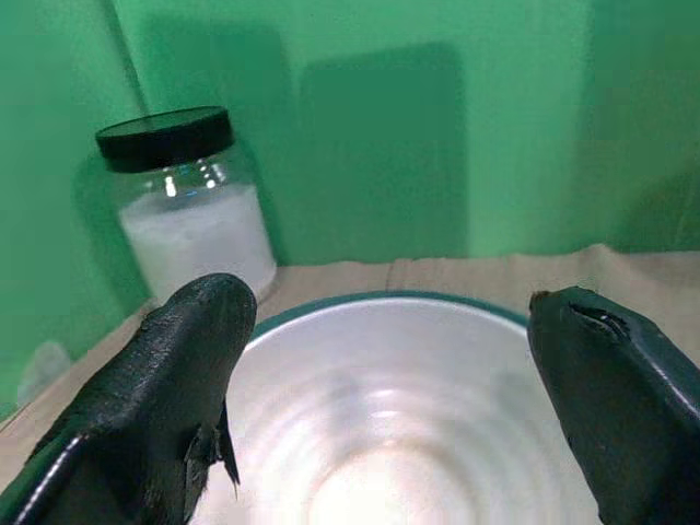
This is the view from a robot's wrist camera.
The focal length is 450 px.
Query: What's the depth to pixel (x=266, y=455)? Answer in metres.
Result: About 0.192 metres
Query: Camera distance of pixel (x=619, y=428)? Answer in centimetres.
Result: About 6.9 centimetres
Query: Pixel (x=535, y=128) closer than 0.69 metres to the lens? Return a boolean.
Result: True
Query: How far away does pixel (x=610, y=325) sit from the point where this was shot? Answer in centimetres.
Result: About 7.4 centimetres
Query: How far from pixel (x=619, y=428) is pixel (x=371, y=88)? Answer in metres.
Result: About 0.314 metres
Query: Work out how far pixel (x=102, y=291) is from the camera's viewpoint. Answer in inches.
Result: About 13.5 inches
